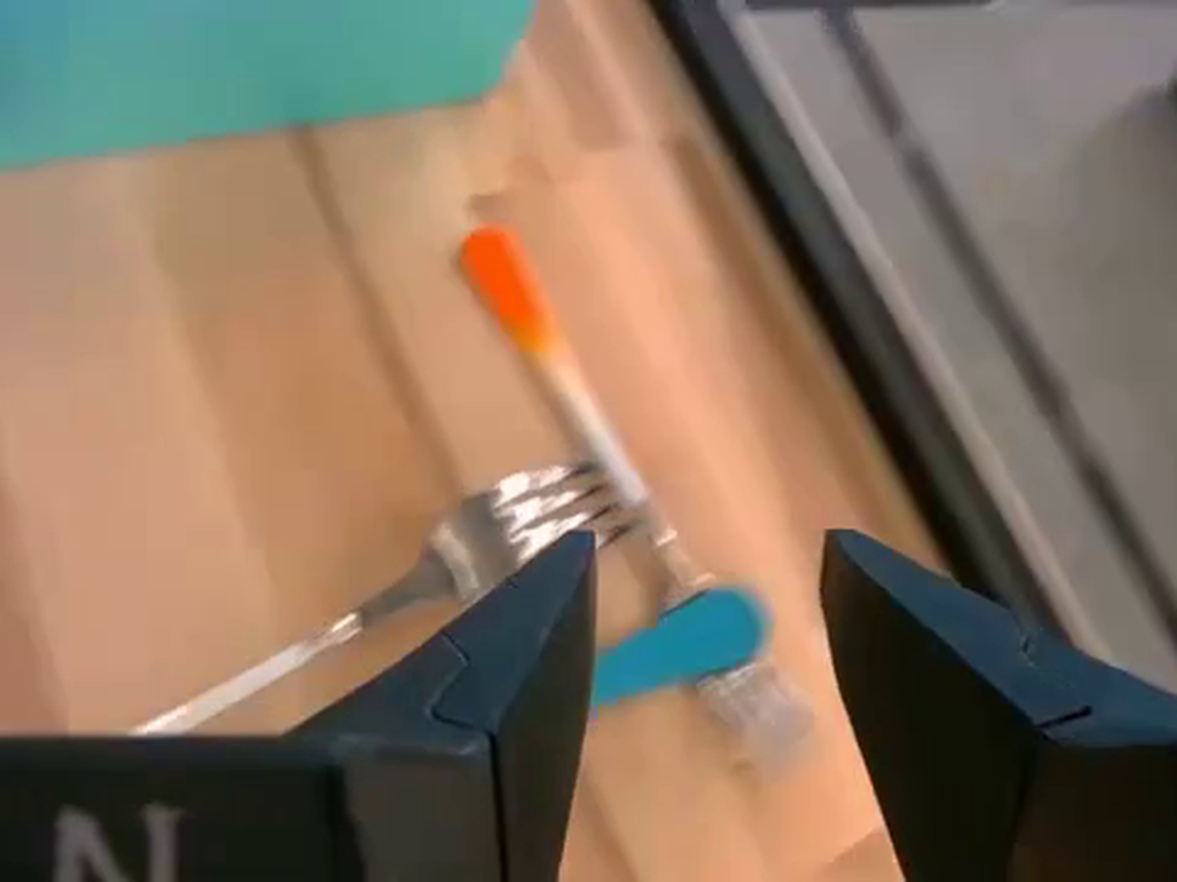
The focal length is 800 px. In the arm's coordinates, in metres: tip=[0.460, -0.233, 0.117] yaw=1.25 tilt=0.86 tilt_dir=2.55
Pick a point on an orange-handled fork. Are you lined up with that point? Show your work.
Orange-handled fork: pixel (516, 290)
Where the gripper would land if it went straight down: (565, 691)
Error right in the image ≈ -0.023 m
Error up in the image ≈ 0.114 m
Image right, in the arm's axes = (cos(yaw), sin(yaw)) = (cos(1.25), sin(1.25)) = (0.315, 0.949)
Image up, in the arm's axes = (-sin(yaw), cos(yaw)) = (-0.949, 0.315)
Move = error right × image right + error up × image up = -0.023 × (0.315, 0.949) + 0.114 × (-0.949, 0.315) = (-0.115, 0.014) m
Target = tip + move = (0.460, -0.233) + (-0.115, 0.014) = (0.345, -0.219) m
Length of the move = √((-0.115)² + 0.014²) = 0.116 m
Lined up (within 0.02 m)? 0.116 ≥ 0.02, so no
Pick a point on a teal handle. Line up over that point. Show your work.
Teal handle: pixel (670, 650)
Where the gripper would land if it went straight down: (565, 691)
Error right in the image ≈ 0.027 m
Error up in the image ≈ 0.011 m
Image right, in the arm's axes = (cos(yaw), sin(yaw)) = (cos(1.25), sin(1.25)) = (0.315, 0.949)
Image up, in the arm's axes = (-sin(yaw), cos(yaw)) = (-0.949, 0.315)
Move = error right × image right + error up × image up = 0.027 × (0.315, 0.949) + 0.011 × (-0.949, 0.315) = (-0.002, 0.029) m
Target = tip + move = (0.460, -0.233) + (-0.002, 0.029) = (0.458, -0.204) m
Length of the move = √((-0.002)² + 0.029²) = 0.029 m
Lined up to begin with (within 0.02 m)? 0.029 ≥ 0.02, so no
